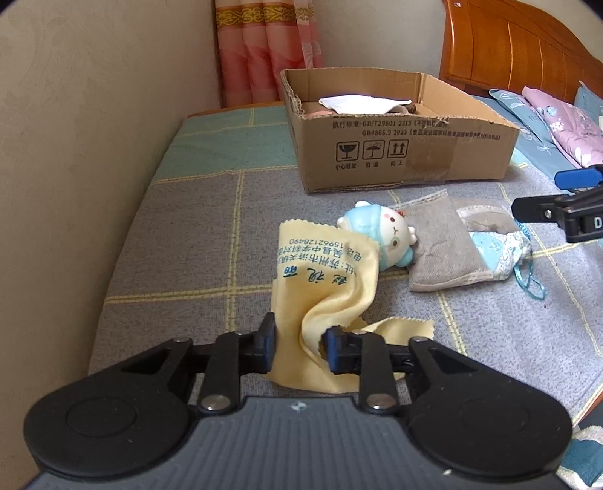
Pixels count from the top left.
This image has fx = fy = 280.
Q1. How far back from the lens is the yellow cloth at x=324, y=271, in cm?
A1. 14.4 centimetres.

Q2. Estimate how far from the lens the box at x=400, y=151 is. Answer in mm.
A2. 231 millimetres.

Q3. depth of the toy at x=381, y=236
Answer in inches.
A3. 6.5 inches.

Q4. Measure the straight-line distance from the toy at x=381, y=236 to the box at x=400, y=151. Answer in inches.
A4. 4.4 inches.

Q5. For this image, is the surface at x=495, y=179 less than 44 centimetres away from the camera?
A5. Yes.

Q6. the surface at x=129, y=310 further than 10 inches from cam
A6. No.

